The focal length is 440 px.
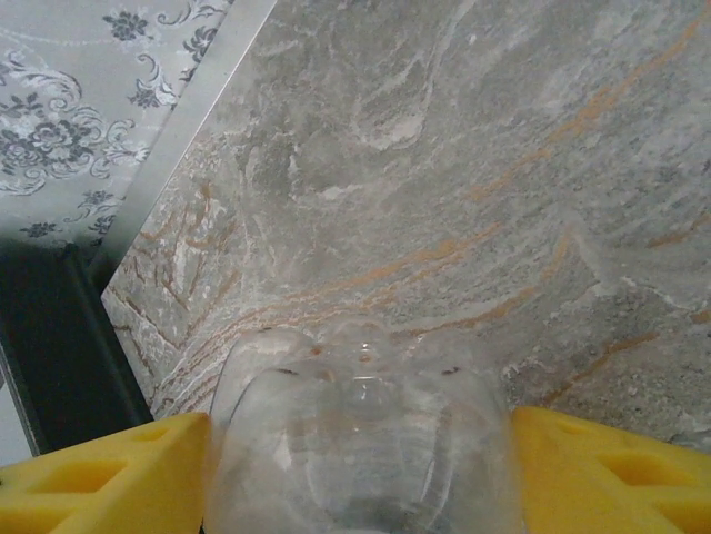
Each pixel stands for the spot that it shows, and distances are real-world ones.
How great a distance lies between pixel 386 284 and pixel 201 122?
10.6cm

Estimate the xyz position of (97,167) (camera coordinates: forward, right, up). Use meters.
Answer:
(0.199, -0.120, 0.046)

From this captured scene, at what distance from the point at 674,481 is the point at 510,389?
41 mm

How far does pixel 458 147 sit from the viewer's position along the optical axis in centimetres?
10.6

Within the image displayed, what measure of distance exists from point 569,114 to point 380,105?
4.8 centimetres

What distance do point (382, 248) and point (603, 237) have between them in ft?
0.177

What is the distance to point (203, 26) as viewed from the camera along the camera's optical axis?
167mm

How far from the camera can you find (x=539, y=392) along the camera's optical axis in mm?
100

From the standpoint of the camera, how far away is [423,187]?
0.368ft

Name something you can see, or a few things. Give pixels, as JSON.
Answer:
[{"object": "clear bottle", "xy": [361, 434]}]

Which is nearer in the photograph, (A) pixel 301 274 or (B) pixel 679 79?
(B) pixel 679 79

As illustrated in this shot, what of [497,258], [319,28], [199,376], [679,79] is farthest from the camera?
[199,376]

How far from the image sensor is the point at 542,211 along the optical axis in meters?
0.097

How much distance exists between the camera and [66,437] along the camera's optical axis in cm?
17.0

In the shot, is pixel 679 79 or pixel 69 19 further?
pixel 69 19

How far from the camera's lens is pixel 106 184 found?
0.208 metres

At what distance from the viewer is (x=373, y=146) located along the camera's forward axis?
11.9 cm

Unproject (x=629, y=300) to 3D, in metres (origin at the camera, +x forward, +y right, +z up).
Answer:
(0.089, 0.056, -0.007)
